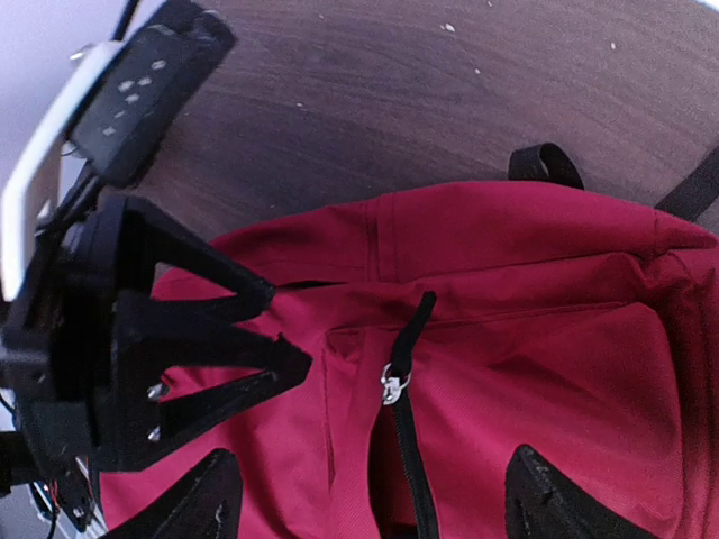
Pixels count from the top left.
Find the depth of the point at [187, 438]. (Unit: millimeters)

116

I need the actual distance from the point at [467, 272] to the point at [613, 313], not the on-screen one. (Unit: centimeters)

8.2

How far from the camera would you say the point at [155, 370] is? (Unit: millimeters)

92

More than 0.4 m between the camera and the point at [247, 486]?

No.

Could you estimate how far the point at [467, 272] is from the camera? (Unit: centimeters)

20.3

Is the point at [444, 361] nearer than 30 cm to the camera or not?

Yes.

